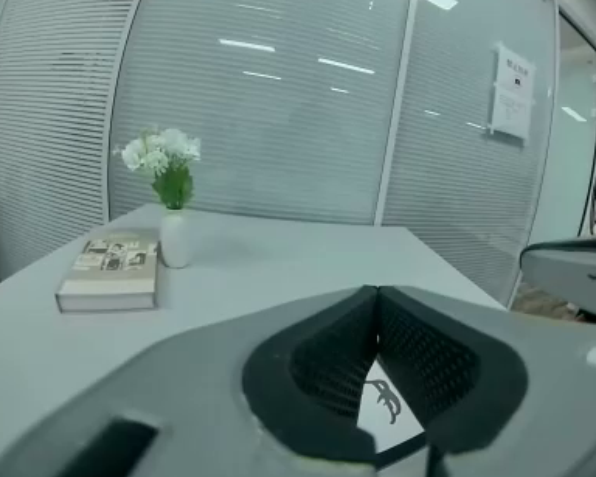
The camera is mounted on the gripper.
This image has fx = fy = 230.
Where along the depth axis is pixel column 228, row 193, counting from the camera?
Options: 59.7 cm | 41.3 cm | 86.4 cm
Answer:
86.4 cm
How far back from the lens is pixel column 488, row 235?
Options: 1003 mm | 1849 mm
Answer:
1003 mm
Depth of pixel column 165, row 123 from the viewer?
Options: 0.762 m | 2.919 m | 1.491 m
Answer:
0.762 m
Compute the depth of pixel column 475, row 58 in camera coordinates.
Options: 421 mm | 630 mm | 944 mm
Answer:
630 mm
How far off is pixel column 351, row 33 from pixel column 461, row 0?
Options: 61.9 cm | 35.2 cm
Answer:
61.9 cm
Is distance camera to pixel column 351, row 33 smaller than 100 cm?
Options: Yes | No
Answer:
Yes
